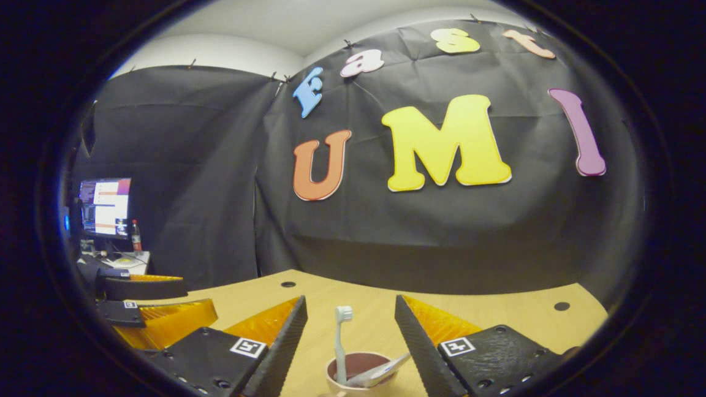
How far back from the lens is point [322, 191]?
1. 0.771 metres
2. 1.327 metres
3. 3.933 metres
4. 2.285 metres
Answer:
1
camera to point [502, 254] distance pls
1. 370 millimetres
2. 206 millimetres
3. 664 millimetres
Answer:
1
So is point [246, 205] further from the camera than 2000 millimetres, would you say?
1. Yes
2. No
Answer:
2
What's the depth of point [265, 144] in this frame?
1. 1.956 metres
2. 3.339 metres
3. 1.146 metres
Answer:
3
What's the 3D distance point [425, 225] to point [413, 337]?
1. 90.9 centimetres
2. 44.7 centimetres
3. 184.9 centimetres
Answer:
2
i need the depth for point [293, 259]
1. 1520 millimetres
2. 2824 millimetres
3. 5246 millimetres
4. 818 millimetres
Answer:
4
